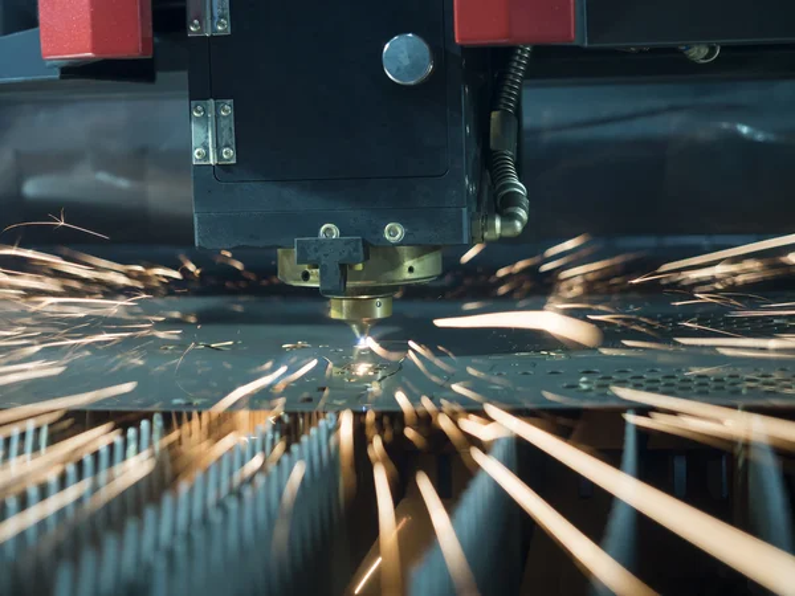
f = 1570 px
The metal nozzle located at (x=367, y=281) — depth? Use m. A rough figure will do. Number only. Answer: 1.21
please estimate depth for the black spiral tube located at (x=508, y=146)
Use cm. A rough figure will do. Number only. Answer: 129
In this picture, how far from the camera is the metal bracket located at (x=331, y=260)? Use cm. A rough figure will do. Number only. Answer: 115
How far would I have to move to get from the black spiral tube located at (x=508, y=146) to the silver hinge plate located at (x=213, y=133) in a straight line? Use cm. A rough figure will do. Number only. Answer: 26
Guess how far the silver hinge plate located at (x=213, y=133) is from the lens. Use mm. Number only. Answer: 1160
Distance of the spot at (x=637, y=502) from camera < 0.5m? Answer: no
